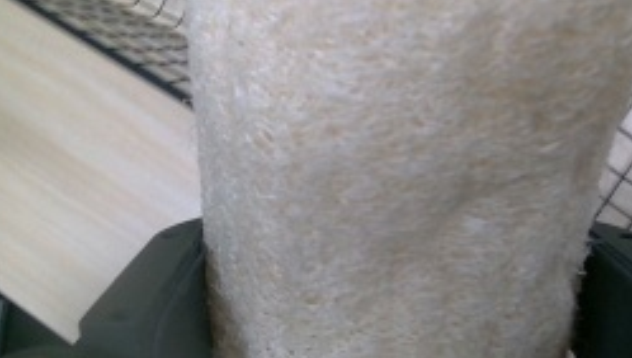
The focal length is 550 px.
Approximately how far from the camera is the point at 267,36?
0.062m

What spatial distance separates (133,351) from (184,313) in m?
0.013

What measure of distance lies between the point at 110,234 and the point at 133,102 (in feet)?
0.245

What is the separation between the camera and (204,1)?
0.067 m

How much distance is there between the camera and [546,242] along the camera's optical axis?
69 millimetres

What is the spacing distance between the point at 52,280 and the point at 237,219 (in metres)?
0.300

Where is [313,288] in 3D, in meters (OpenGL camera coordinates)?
(0.000, -0.014, -0.071)

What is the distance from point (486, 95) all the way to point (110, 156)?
0.274m

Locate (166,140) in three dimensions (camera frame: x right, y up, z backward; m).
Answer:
(-0.076, 0.019, -0.288)

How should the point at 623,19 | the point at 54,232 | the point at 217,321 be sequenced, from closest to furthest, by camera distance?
the point at 623,19
the point at 217,321
the point at 54,232

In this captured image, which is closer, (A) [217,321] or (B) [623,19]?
(B) [623,19]

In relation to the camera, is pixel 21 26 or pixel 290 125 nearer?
pixel 290 125

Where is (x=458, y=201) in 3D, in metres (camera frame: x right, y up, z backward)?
(0.017, -0.003, -0.065)

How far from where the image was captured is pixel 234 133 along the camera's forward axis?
0.069 m

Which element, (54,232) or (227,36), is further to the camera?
(54,232)

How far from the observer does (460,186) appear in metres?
0.064

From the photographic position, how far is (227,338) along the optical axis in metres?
0.083

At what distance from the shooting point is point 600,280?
8.5cm

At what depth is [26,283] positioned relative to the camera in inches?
13.25

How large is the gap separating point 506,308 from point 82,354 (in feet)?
0.176

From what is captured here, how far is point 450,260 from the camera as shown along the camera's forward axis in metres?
0.068

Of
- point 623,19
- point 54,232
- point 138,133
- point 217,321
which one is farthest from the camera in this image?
point 54,232

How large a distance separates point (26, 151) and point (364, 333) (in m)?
0.306
